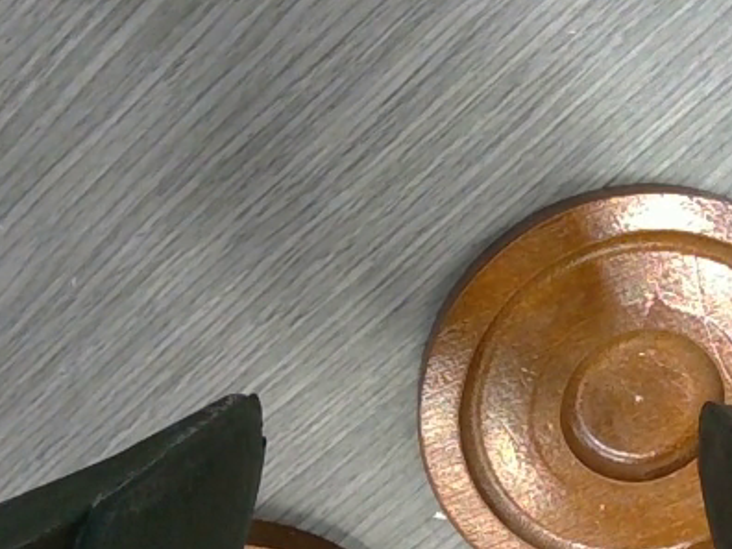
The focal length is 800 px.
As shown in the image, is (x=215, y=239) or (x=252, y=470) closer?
(x=252, y=470)

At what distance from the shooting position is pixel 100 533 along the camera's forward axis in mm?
94

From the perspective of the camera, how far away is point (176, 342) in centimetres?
20.1

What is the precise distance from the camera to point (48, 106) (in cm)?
18.8

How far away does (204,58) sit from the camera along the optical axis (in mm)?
182

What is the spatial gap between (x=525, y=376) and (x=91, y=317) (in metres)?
0.104

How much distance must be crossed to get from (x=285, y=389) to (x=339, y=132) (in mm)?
64

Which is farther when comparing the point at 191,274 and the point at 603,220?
the point at 191,274

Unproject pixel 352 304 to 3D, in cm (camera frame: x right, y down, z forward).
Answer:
(-0.3, 0.7, 19.4)

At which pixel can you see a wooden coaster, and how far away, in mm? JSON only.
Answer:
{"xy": [644, 396], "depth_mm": 188}

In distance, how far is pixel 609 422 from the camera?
7.50 inches

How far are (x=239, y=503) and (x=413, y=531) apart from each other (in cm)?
8.3

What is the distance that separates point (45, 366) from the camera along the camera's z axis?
0.206m

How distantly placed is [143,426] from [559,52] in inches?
5.31

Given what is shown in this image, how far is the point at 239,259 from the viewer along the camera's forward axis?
194mm

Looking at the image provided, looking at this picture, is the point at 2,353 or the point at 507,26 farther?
the point at 2,353

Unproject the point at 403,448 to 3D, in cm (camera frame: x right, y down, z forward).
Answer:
(1.0, 4.5, 20.4)

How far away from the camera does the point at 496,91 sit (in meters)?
0.178
